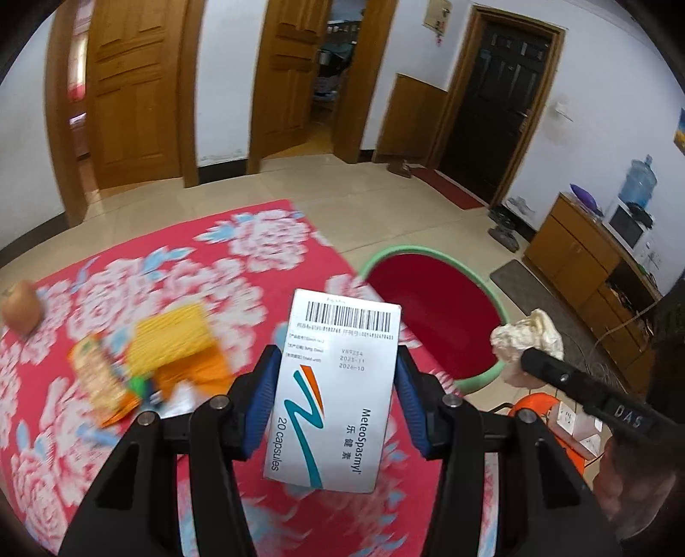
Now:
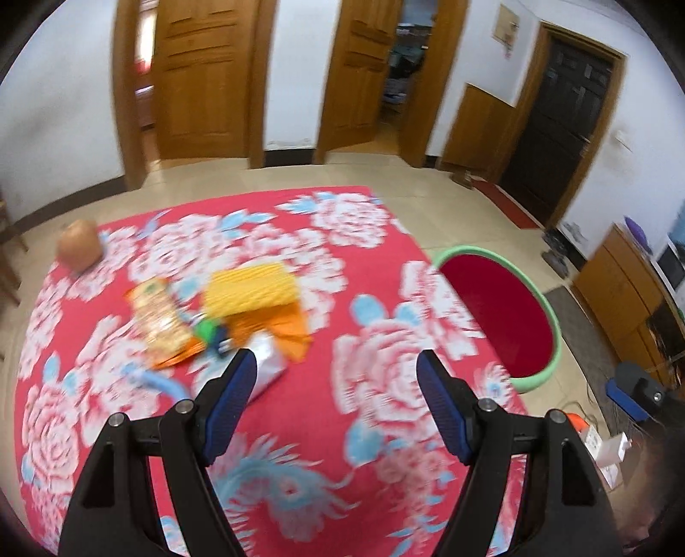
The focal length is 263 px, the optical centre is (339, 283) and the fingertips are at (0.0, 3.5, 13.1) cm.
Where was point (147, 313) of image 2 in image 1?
[86, 373]
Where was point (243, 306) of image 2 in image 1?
[161, 360]
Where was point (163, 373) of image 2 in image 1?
[111, 430]
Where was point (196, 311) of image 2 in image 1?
[127, 366]
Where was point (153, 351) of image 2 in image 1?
[98, 410]
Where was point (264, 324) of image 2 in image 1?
[185, 373]
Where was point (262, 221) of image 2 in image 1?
[182, 257]
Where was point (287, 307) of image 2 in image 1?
[205, 353]
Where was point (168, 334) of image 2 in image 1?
[107, 392]
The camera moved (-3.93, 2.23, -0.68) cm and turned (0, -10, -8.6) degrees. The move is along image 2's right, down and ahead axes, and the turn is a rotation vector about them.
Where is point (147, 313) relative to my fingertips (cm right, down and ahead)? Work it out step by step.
Same point in image 1: (86, 373)
Lens distortion: too large to triangulate
Depth by eye ≈ 18.5 cm
Right of the camera ≈ -16.8 cm
Down from the camera ≈ 2.6 cm
Offset = (right, down, depth) - fingertips = (-16.8, 2.6, 18.5) - (0.0, 3.5, 13.1) = (-16.8, -0.9, 5.4) cm
Between the fingers? no
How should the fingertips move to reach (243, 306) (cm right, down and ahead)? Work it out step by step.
Same point in image 1: (161, 360)
Lens distortion: too large to triangulate
Depth by eye ≈ 18.5 cm
Right of the camera ≈ -7.1 cm
Down from the camera ≈ 1.7 cm
Offset = (right, down, depth) - fingertips = (-7.1, 1.7, 18.5) - (0.0, 3.5, 13.1) = (-7.1, -1.8, 5.4) cm
Between the fingers? no
